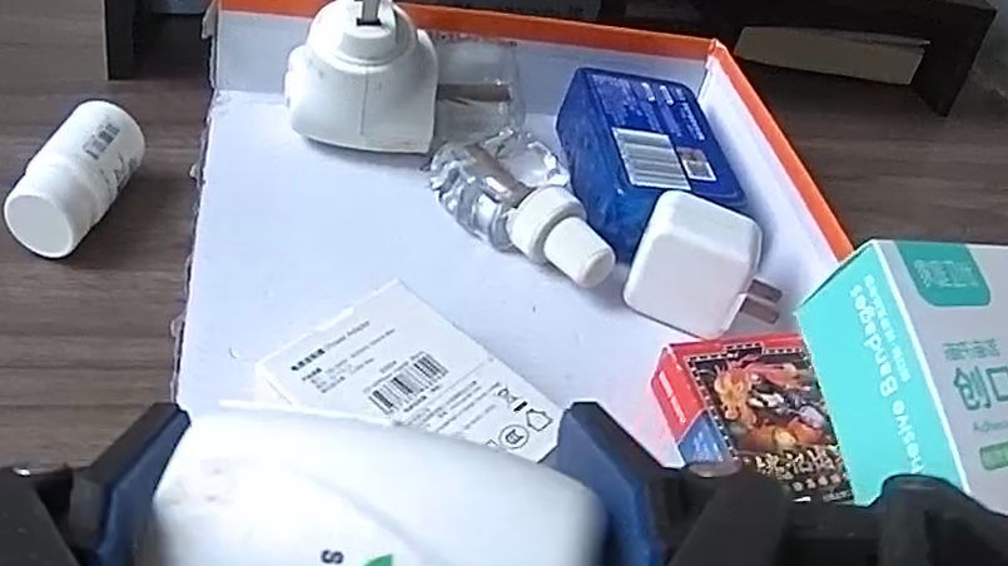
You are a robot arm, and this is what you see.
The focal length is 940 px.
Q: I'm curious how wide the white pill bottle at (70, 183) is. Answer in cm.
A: 3 cm
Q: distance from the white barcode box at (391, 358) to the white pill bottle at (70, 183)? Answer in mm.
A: 127 mm
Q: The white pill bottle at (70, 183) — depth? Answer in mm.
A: 306 mm
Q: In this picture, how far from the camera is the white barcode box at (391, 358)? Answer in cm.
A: 26 cm
